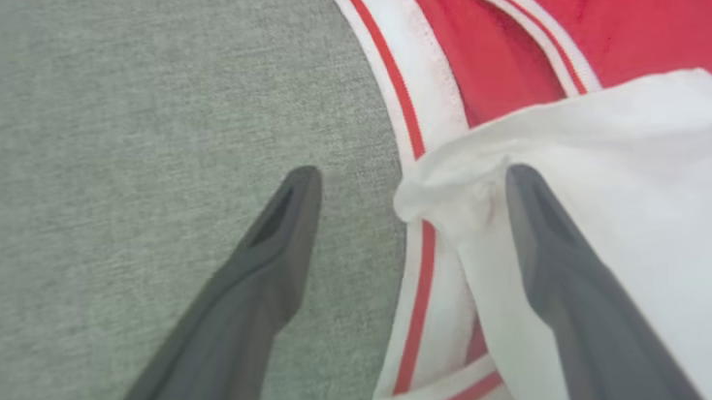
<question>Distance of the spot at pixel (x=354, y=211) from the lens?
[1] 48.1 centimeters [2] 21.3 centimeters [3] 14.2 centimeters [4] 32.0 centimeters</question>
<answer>3</answer>
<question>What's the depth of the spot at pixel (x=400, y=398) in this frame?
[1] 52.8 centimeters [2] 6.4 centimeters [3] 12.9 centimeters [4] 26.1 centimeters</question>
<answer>3</answer>
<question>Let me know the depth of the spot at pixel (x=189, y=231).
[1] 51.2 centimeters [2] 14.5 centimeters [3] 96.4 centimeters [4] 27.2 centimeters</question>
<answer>2</answer>
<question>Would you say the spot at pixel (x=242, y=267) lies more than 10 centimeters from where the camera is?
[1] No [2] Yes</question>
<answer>1</answer>
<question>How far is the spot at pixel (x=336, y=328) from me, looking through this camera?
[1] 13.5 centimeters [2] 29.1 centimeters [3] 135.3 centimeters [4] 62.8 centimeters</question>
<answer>1</answer>
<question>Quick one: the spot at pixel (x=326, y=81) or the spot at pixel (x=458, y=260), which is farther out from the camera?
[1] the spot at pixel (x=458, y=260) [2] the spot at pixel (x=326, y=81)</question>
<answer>2</answer>
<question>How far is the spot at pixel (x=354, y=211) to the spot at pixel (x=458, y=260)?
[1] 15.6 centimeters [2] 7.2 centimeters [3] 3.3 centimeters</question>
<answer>3</answer>
